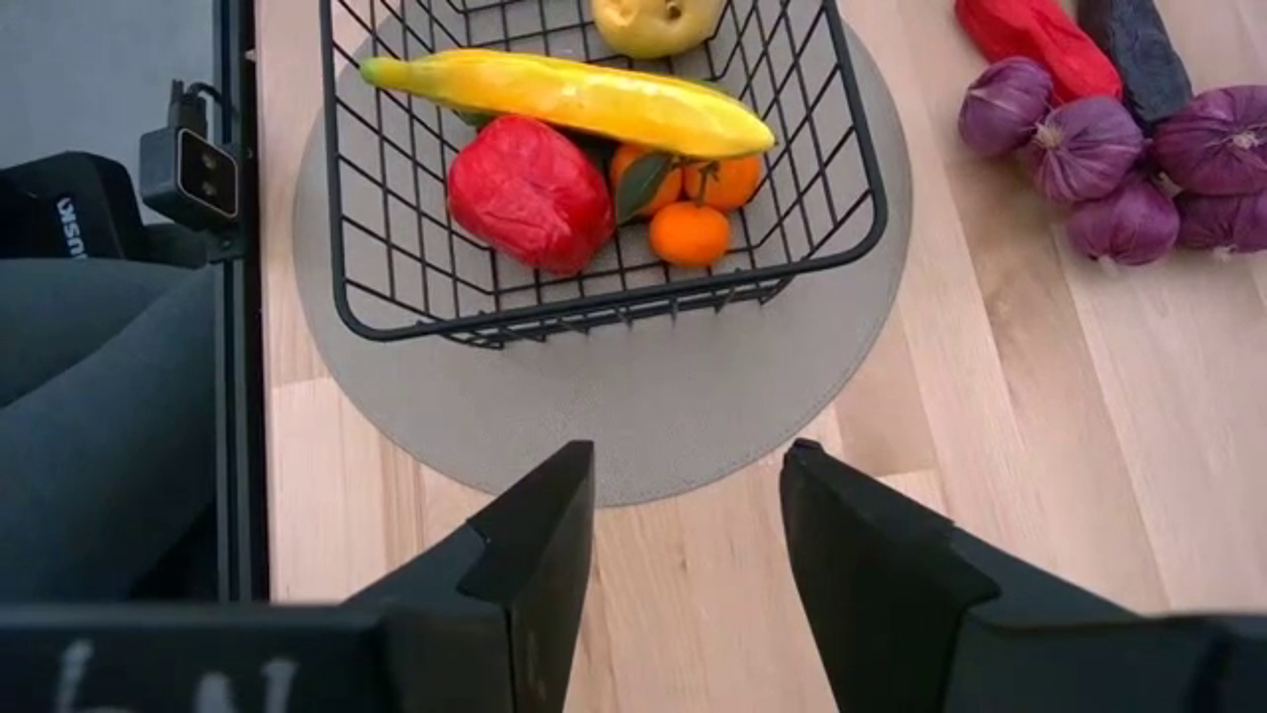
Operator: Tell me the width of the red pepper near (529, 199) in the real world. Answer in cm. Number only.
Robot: 8.6
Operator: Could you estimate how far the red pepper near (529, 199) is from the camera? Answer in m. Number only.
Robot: 0.320
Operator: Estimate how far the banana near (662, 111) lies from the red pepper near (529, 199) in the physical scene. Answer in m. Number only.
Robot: 0.077
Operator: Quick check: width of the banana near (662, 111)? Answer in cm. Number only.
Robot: 3.1
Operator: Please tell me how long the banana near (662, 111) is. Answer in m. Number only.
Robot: 0.182
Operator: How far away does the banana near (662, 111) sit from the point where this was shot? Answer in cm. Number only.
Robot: 30.4
